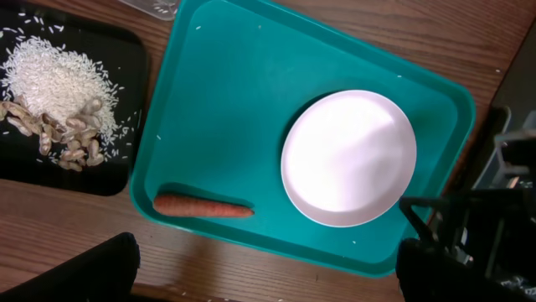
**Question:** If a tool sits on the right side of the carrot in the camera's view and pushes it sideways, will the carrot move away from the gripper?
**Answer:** yes

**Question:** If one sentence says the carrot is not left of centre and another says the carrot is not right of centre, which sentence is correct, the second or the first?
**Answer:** the second

